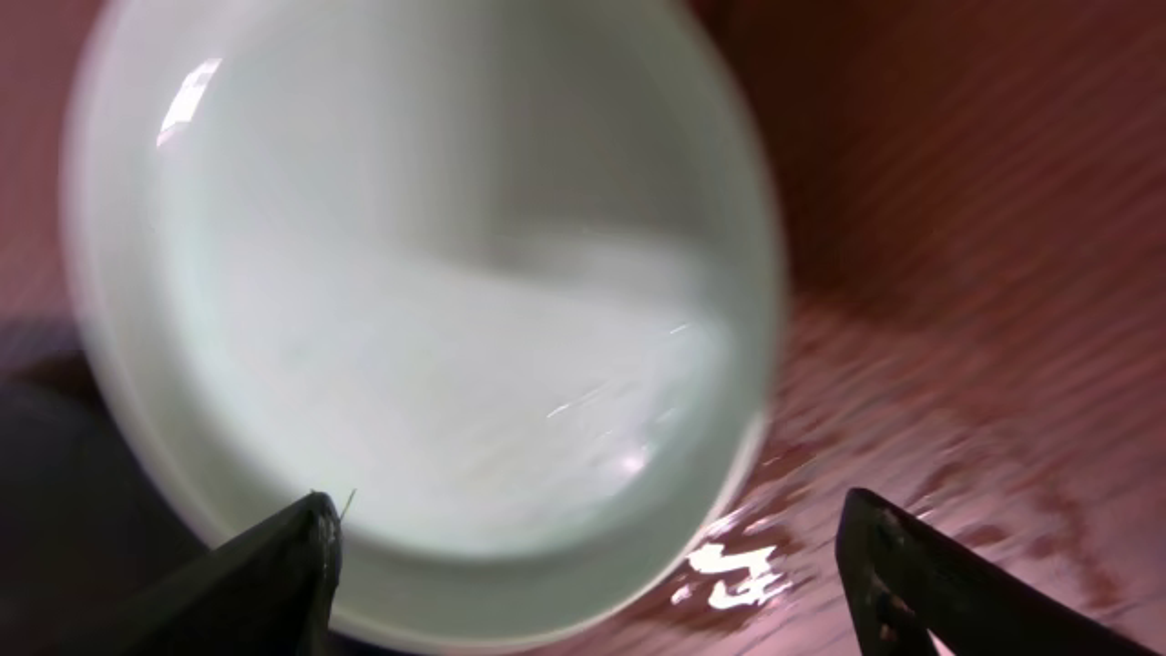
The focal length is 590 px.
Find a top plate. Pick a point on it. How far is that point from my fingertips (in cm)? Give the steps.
Where the fingertips would meet: at (576, 542), depth: about 9.5 cm
Top plate: at (427, 272), depth: about 15.6 cm
Ahead = object depth - fingertip depth = 15.6 - 9.5 = 6.1 cm
Right of the fingertips: about -4.0 cm
Down from the fingertips: about -4.9 cm
Total distance = sqrt(ahead^2 + right^2 + down^2) = sqrt(6.1^2 + (-4.0)^2 + (-4.9)^2) = 8.8 cm
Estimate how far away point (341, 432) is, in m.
0.176
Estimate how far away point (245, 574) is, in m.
0.068
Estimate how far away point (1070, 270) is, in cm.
11.6
